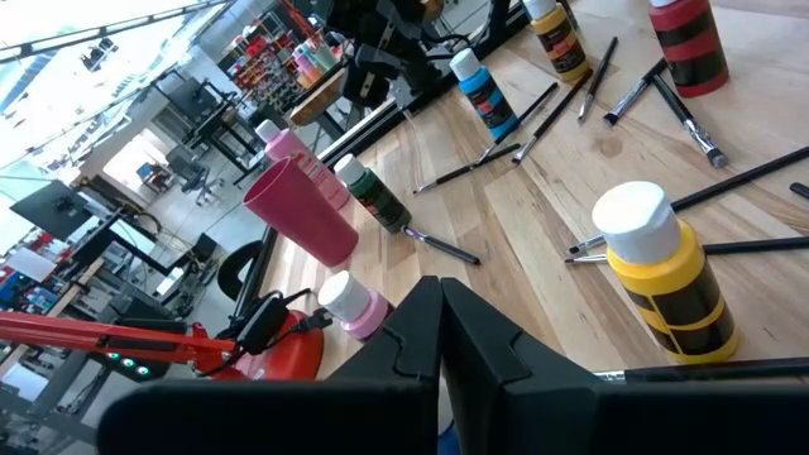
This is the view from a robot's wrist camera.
> As the wrist camera sees it, which direction, left or right, takes the gripper away from contact with the white cap at (x=636, y=223)? Answer in JSON.
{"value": "left"}
> If the white-capped blue bottle at (x=475, y=81) were moved halfway toward the white cap at (x=636, y=223), would it then be right of the white cap at (x=636, y=223) in the camera's view? Answer in JSON.
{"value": "no"}
> Is the sign of range_to(the white-capped blue bottle at (x=475, y=81)) minus range_to(the white cap at (x=636, y=223)) negative or positive? Answer in JSON.
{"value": "positive"}
